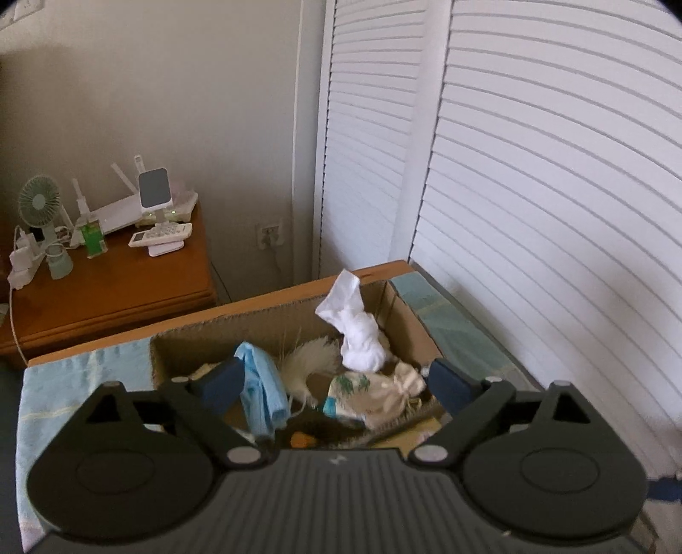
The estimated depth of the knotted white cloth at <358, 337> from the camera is 26.2cm.
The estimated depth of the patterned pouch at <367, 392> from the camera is 25.3cm.
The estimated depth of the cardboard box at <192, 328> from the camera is 24.6cm.
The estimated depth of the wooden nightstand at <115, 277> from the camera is 47.8cm.
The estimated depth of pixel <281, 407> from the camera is 22.4cm.
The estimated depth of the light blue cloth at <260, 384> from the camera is 23.9cm.
